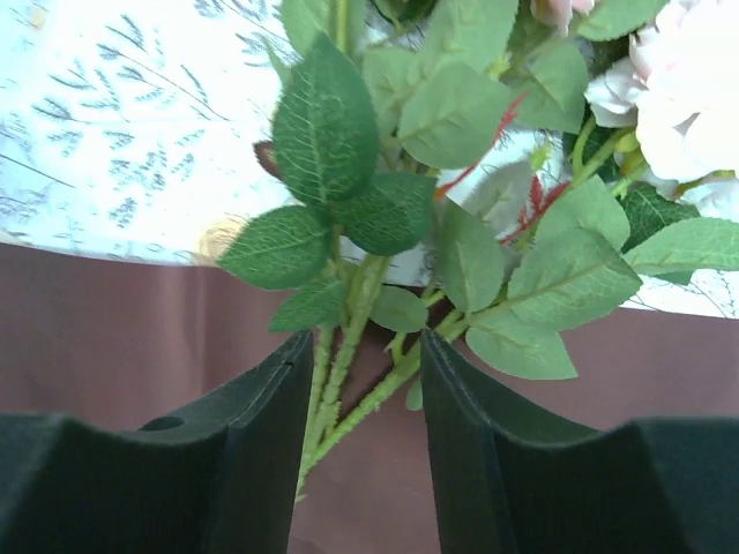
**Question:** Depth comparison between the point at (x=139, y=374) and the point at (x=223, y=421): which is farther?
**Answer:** point at (x=139, y=374)

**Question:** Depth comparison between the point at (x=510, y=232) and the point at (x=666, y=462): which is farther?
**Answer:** point at (x=510, y=232)

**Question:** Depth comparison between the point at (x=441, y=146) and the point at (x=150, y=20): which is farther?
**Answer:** point at (x=150, y=20)

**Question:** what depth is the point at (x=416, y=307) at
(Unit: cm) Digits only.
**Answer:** 19.3

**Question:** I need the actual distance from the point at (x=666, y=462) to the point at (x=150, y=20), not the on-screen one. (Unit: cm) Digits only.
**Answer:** 27.0

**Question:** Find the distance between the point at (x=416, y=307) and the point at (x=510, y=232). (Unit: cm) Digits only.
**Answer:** 5.0

